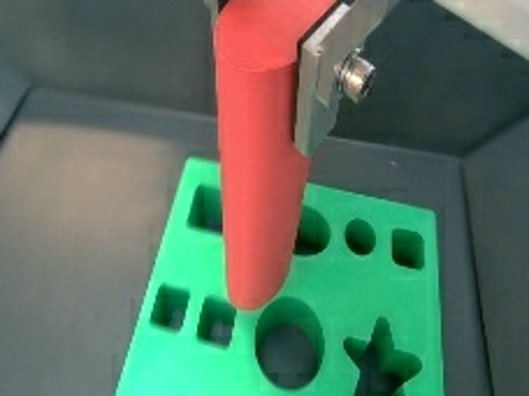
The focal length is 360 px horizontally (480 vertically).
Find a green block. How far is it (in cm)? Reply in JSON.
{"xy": [363, 288], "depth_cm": 29.0}
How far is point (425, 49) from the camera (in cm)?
35.1
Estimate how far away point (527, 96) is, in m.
0.343
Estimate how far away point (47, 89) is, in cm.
47.2
